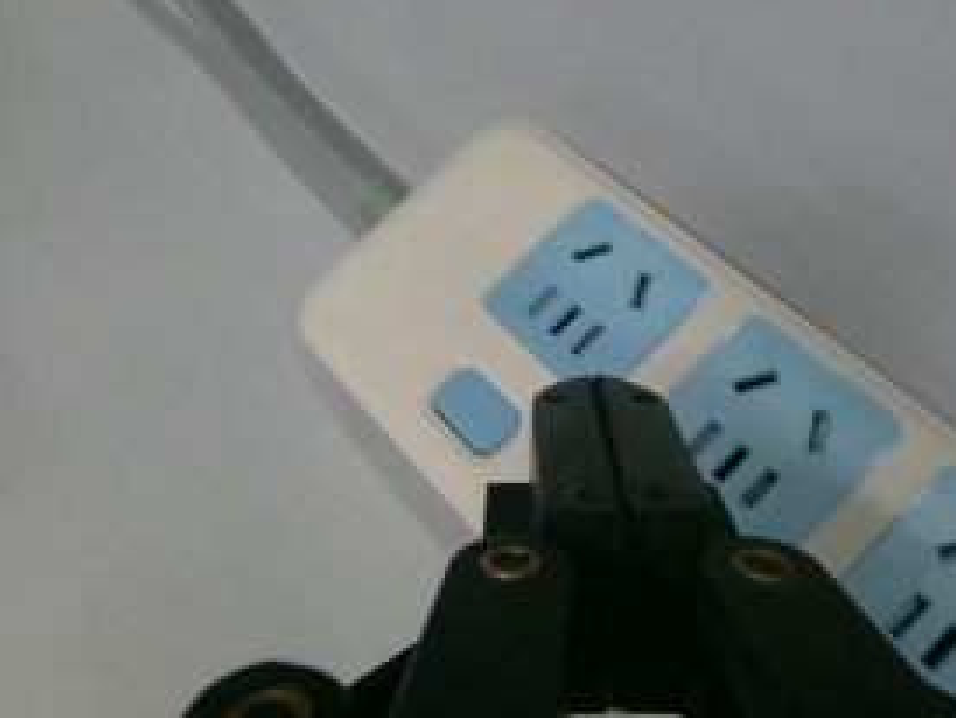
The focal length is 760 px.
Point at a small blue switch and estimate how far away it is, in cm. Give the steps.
Pixel: (470, 404)
Edges: (456, 430), (496, 391)
Apparent size = sqrt((496 - 456)**2 + (430 - 391)**2) = 56 px
Actual size ~ 1.1 cm
Depth = focal length * actual size / apparent size = 760 * 1.1 / 56 = 14.9 cm
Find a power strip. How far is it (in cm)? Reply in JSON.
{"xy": [523, 285], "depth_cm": 15.4}
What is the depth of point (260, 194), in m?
0.219
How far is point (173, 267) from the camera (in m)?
0.217
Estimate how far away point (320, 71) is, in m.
0.231
